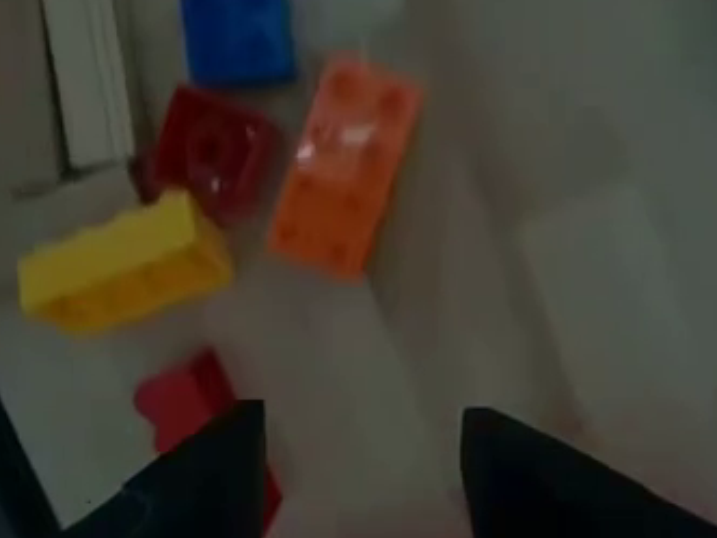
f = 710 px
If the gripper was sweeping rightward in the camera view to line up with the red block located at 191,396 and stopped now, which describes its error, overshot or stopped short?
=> overshot
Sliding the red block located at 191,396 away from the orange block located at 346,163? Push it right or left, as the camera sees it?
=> left
